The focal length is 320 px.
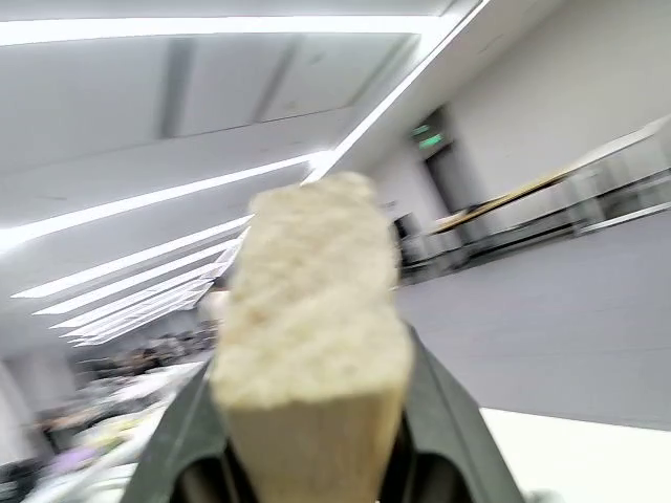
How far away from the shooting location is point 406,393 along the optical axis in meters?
0.062

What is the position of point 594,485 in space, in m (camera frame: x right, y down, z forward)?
(0.265, 0.214, 0.315)

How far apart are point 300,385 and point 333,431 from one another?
0.034ft

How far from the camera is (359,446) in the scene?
0.183 feet

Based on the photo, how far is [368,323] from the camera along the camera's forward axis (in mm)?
57

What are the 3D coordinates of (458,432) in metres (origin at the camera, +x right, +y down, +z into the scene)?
(0.023, 0.028, 0.057)

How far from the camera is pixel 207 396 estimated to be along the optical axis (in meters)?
0.064

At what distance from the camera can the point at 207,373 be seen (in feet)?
0.228

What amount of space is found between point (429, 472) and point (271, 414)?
3.0 centimetres

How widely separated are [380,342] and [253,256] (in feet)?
0.107

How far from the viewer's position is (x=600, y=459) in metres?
0.337

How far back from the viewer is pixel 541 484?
349 millimetres

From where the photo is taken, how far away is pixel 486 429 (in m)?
0.060

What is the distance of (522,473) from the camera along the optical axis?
37.3 centimetres

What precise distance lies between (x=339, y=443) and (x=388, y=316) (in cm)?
2.4

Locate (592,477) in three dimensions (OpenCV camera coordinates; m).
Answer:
(0.269, 0.210, 0.324)
